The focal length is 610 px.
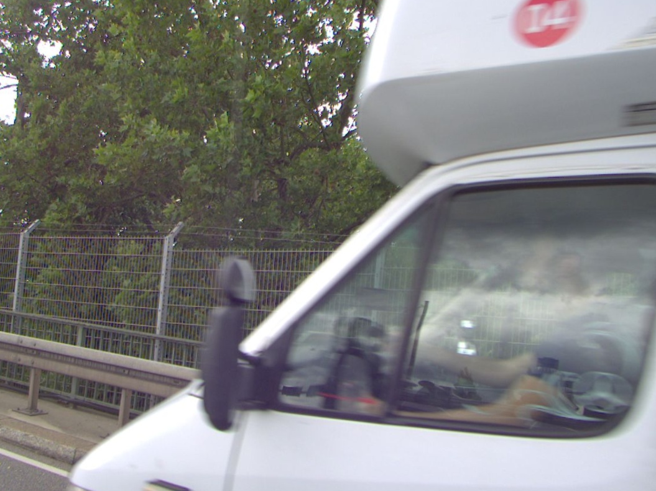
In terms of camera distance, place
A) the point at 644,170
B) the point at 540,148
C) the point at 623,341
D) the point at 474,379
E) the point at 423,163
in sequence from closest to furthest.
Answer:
the point at 644,170 < the point at 540,148 < the point at 474,379 < the point at 623,341 < the point at 423,163

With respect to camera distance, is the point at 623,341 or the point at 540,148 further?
the point at 623,341

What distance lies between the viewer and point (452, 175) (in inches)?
80.9

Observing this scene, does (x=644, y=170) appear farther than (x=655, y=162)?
No

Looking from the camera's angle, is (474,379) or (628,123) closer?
(628,123)

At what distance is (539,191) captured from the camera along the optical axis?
1.61 metres

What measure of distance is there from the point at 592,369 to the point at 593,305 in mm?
167

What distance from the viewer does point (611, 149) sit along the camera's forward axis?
1.47m

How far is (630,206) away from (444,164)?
1.82ft

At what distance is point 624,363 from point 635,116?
540 millimetres

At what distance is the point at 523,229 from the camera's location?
1594 millimetres

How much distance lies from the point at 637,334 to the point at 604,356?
230 millimetres

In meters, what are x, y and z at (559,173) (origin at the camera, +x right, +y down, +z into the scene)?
(0.50, -0.14, 1.46)

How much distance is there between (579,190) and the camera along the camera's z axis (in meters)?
1.56

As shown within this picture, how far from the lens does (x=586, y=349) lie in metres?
1.73

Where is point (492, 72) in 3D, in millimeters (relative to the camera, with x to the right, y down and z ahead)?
(314, -323, 1322)

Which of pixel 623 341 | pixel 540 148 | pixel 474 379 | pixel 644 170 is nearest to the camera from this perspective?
pixel 644 170

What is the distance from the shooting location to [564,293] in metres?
1.51

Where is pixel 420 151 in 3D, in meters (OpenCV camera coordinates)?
(0.28, -0.28, 2.07)

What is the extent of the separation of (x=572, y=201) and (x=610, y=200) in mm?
89

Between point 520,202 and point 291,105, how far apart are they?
0.67 m

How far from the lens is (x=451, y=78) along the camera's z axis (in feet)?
4.44

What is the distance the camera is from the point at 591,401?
1568 mm
